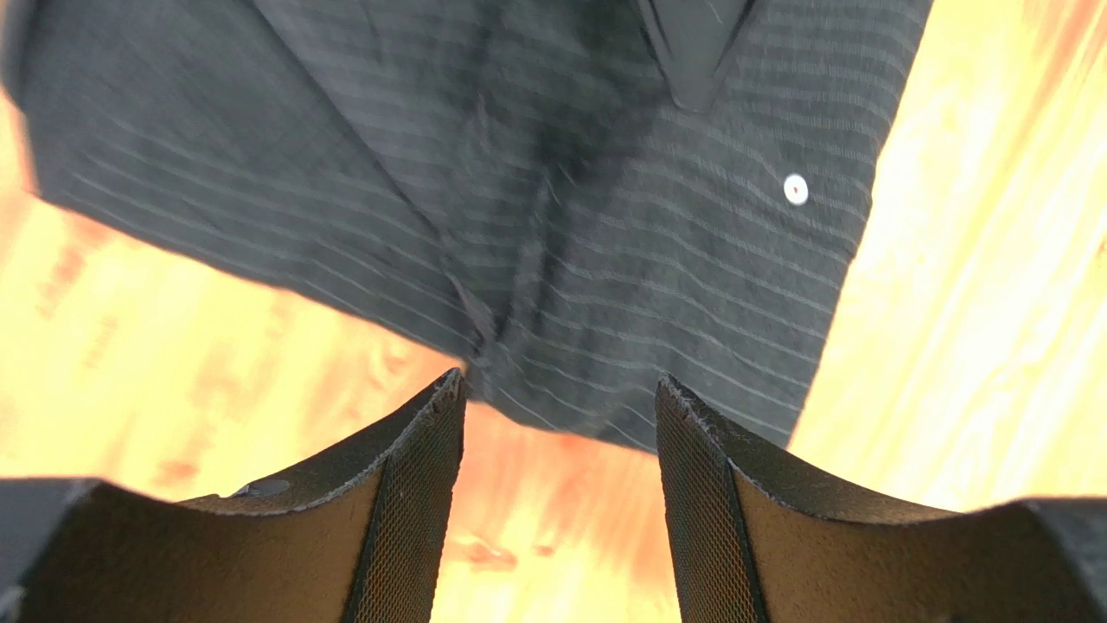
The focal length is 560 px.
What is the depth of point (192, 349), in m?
0.312
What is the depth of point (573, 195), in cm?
27.0
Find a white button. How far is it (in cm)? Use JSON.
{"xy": [793, 183], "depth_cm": 25.0}
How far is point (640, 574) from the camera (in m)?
0.296
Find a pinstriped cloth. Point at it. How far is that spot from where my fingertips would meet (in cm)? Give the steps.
Where the fingertips would meet: pixel (558, 388), depth ≈ 14.9 cm
Pinstriped cloth: pixel (428, 161), depth ≈ 27.0 cm
Ahead = object depth - fingertip depth = 27.0 - 14.9 = 12.1 cm
Right of the fingertips ≈ -6.3 cm
Down from the fingertips ≈ -9.4 cm
Straight-line distance = √(ahead² + right² + down²) = √(12.1² + (-6.3)² + (-9.4)²) = 16.6 cm
